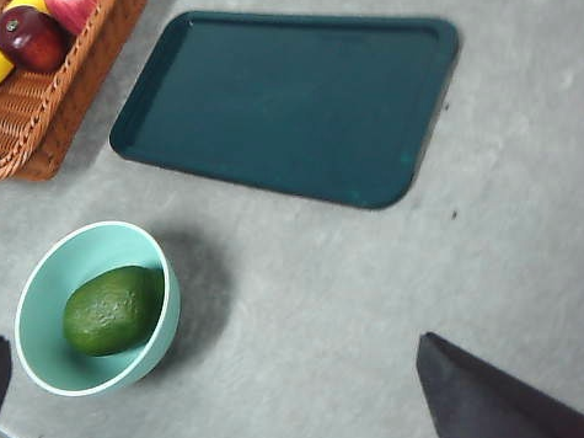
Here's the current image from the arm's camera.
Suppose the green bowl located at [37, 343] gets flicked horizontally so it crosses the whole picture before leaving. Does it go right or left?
Right.
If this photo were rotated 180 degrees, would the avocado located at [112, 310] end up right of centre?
Yes.
